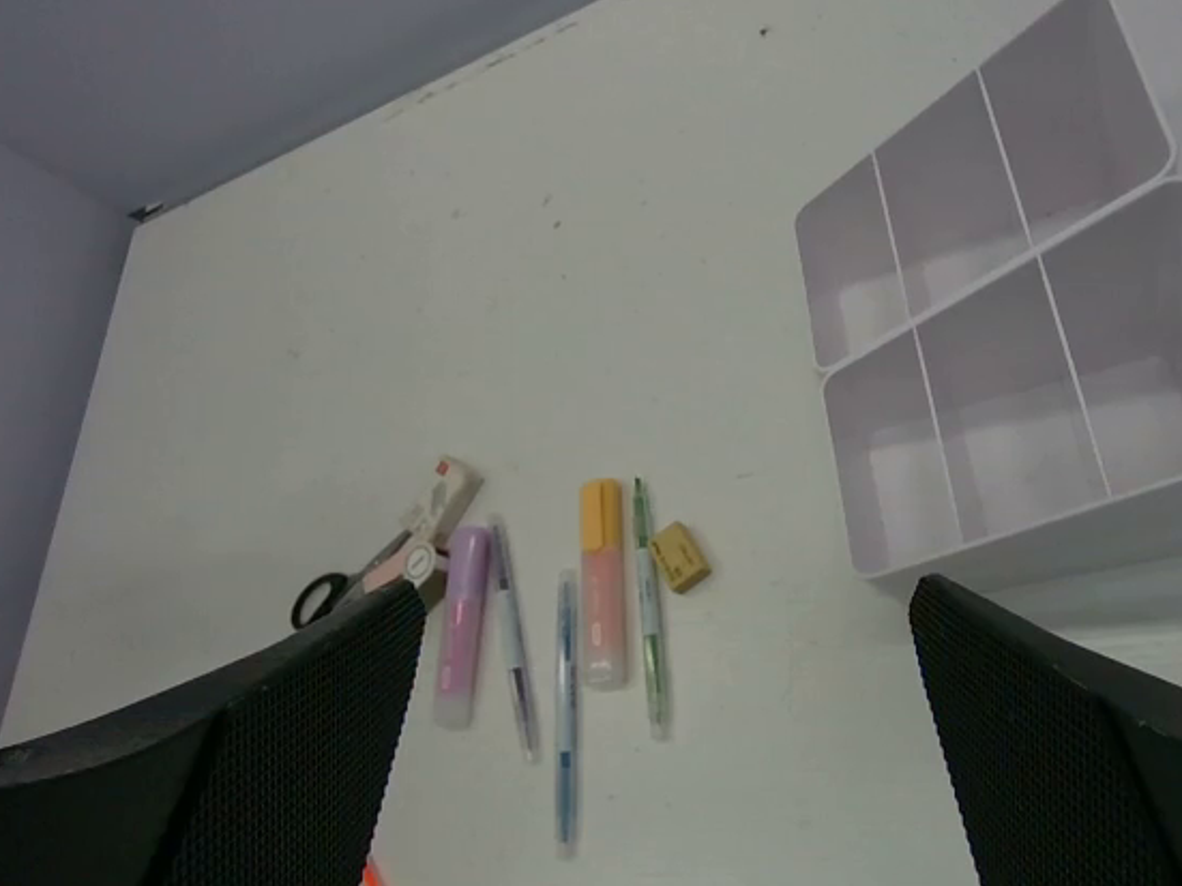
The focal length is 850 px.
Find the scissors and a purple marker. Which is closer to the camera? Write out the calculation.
Scissors: pixel (335, 584), depth ≈ 57.6 cm
Purple marker: pixel (468, 573), depth ≈ 50.7 cm
Comparison: 50.7 < 57.6
Answer: purple marker
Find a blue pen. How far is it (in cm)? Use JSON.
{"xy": [567, 578], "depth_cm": 49.1}
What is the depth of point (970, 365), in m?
0.370
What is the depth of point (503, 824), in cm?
45.8
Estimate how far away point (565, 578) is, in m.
0.491
